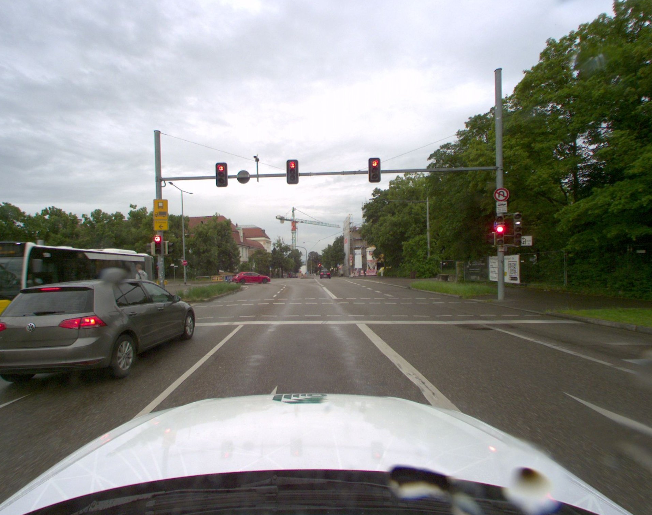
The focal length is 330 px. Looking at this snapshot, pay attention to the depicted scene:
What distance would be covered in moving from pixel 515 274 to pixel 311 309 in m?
15.7

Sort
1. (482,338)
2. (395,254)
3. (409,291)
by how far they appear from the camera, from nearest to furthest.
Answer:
1. (482,338)
2. (409,291)
3. (395,254)

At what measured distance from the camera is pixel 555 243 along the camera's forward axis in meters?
19.0

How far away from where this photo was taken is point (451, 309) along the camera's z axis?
1235 cm

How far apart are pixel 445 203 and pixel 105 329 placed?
22784 mm

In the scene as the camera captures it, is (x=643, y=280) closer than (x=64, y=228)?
Yes

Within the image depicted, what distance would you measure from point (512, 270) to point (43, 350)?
23879mm

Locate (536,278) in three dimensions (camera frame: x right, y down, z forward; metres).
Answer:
(13.18, 1.37, 22.31)

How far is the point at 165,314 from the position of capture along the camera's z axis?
19.4ft

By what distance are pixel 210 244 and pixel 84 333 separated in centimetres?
5642

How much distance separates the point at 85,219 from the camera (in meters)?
62.2

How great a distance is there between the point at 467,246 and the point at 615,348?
71.2 feet

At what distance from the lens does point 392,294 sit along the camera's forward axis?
755 inches

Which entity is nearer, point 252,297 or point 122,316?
point 122,316

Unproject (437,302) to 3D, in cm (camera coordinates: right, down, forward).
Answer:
(472, 194, 1481)

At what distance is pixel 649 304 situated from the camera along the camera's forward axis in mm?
11885

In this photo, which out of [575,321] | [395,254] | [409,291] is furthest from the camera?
[395,254]

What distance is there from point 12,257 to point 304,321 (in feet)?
33.6

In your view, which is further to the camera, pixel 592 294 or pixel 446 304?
pixel 592 294

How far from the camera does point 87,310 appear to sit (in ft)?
13.7

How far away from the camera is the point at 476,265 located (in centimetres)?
2664

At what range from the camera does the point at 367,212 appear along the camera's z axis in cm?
5557

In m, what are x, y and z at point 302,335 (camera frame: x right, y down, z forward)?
(-0.56, 1.73, 7.34)
